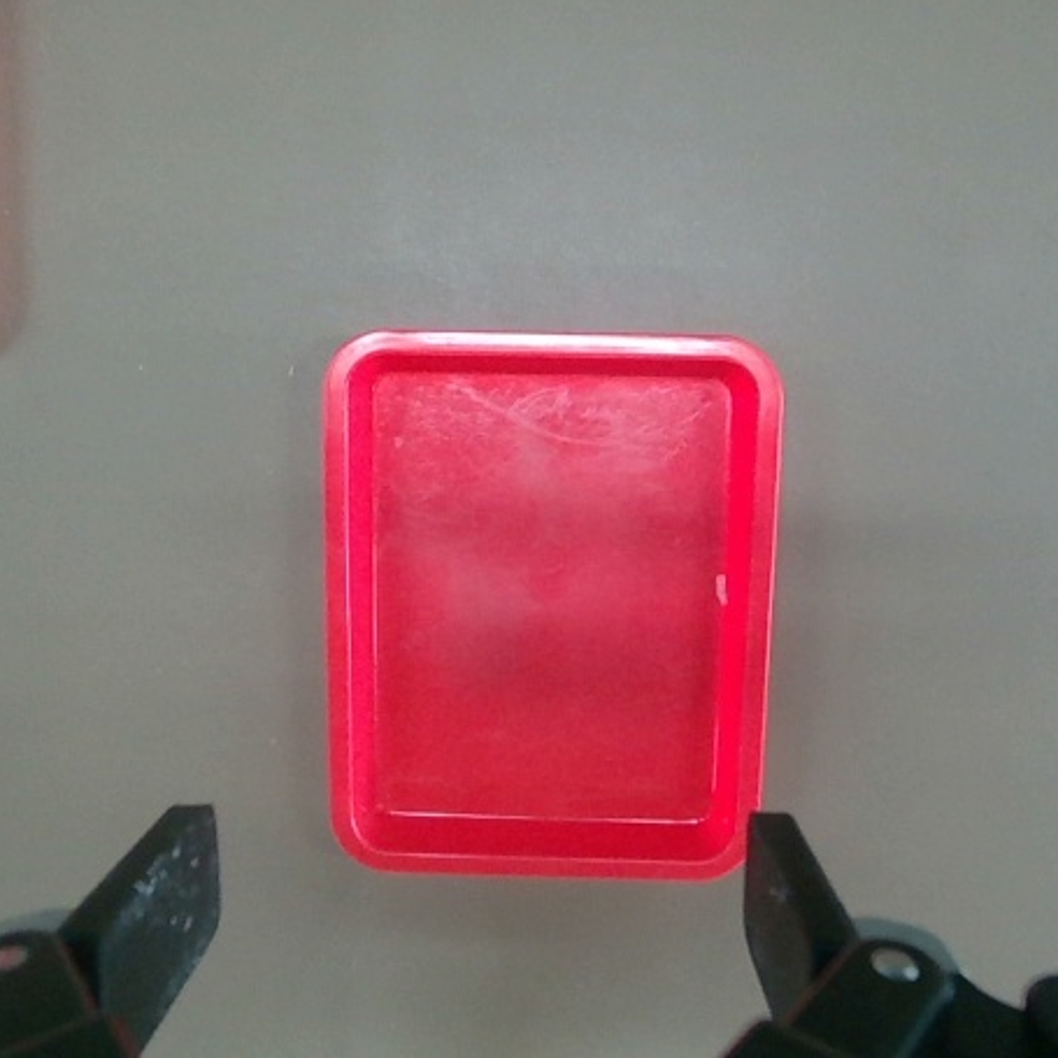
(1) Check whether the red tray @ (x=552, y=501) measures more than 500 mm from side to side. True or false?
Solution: False.
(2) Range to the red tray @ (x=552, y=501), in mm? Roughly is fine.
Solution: Approximately 557 mm.
